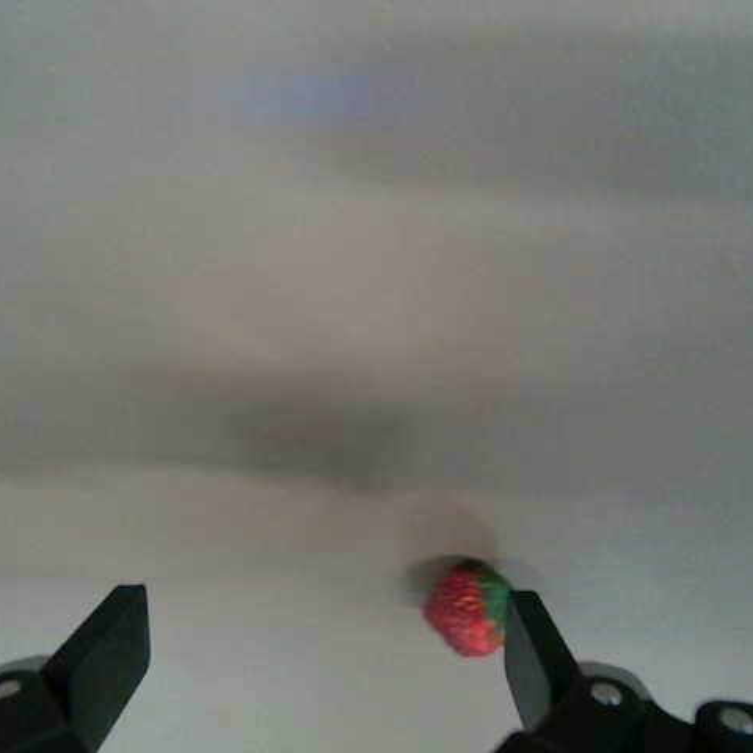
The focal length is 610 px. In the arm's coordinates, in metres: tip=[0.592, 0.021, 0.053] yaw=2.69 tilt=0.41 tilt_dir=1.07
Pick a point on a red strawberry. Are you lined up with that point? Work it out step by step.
Red strawberry: at (468, 603)
Going straight down, the gripper lands at: (342, 470)
Gap right in the picture ≈ 0.044 m
Gap up in the picture ≈ -0.045 m
Picture right, in the arm's axes = (cos(yaw), sin(yaw)) = (cos(2.69), sin(2.69)) = (-0.900, 0.436)
Picture up, in the arm's axes = (-sin(yaw), cos(yaw)) = (-0.436, -0.900)
Move = gap right × picture right + gap up × picture up = 0.044 × (-0.900, 0.436) + (-0.045) × (-0.436, -0.900) = (-0.020, 0.060) m
New position = tip + move = (0.592, 0.021) + (-0.020, 0.060) = (0.572, 0.081) m
Length of the move = √((-0.020)² + 0.060²) = 0.063 m
Lined up (within 0.02 m)? 0.063 ≥ 0.02, so no
